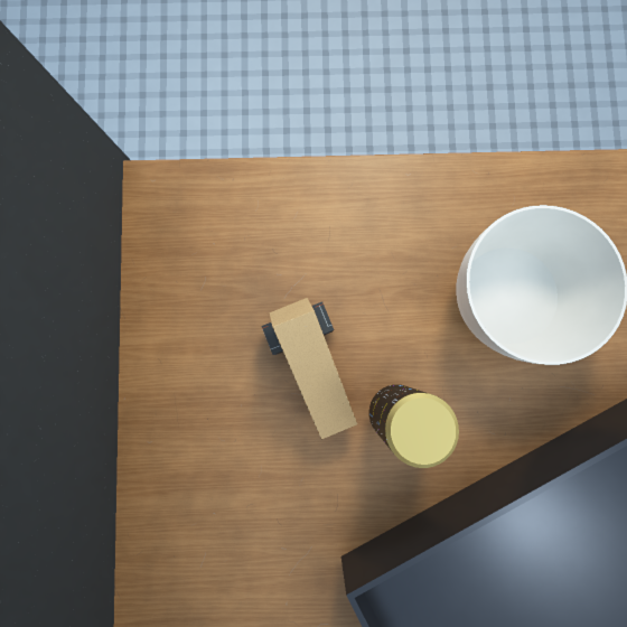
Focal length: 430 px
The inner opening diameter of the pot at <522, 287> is 15.5 centimeters.
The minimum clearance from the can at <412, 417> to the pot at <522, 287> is 8.0 centimeters.
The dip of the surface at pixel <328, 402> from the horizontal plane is 28°.
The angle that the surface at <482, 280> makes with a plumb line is 90°.
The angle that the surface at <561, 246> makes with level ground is 73°.
